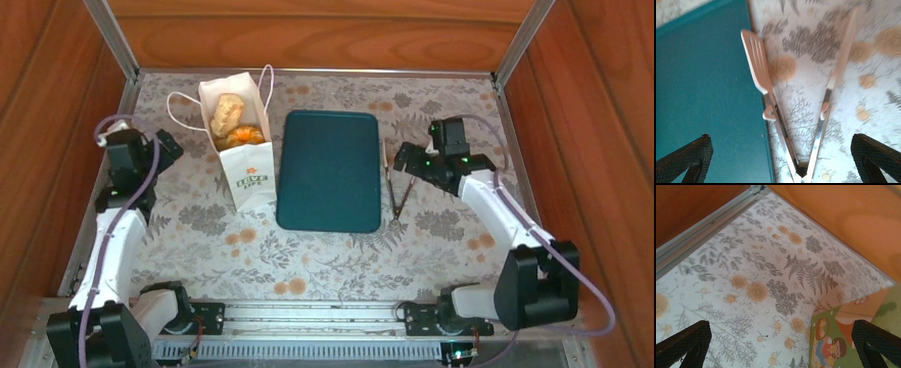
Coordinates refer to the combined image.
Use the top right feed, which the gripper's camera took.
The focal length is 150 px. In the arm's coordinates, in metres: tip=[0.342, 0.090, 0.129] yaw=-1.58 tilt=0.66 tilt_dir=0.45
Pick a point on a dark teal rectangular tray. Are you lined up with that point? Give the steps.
Dark teal rectangular tray: at (701, 88)
Where the gripper would land, going straight down: (809, 124)
Offset right in the image ≈ -0.189 m
Offset up in the image ≈ 0.063 m
Image right, in the arm's axes = (cos(yaw), sin(yaw)) = (cos(-1.58), sin(-1.58)) = (-0.009, -1.000)
Image up, in the arm's axes = (-sin(yaw), cos(yaw)) = (1.000, -0.009)
Move = offset right × image right + offset up × image up = -0.189 × (-0.009, -1.000) + 0.063 × (1.000, -0.009) = (0.065, 0.188) m
Target = tip + move = (0.342, 0.090) + (0.065, 0.188) = (0.407, 0.278) m
Distance to move = √(0.065² + 0.188²) = 0.199 m
Lined up (within 0.02 m)? 0.199 ≥ 0.02, so no
